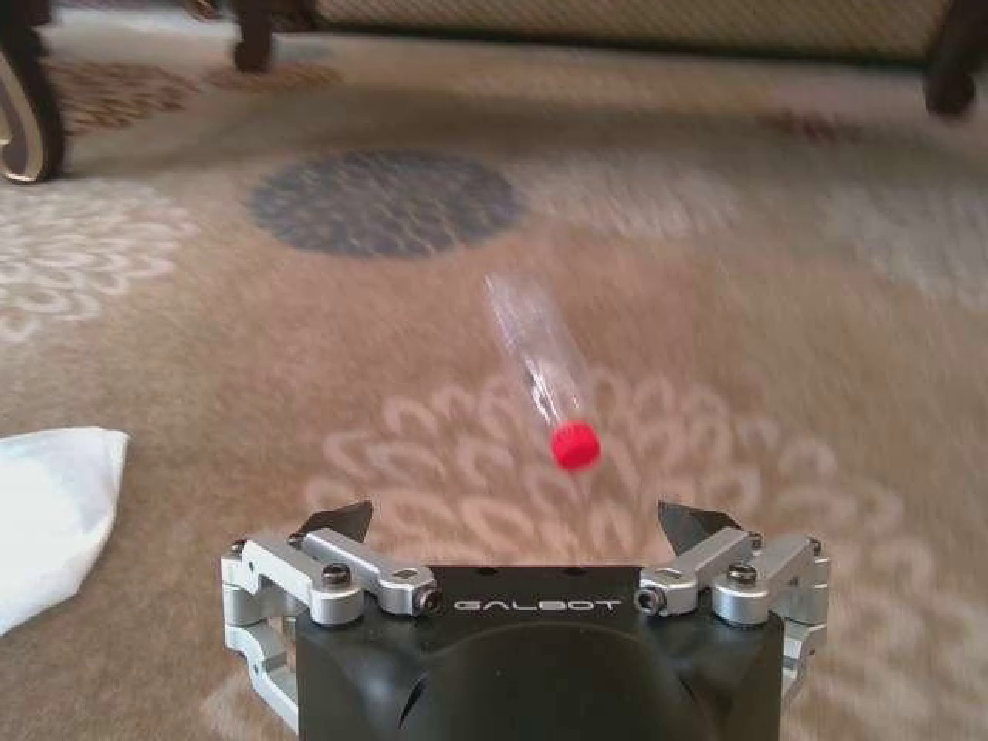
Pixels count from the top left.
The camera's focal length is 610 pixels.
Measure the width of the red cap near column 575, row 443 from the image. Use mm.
Close to 30 mm.

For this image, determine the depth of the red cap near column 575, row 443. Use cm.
39.3 cm, roughly.

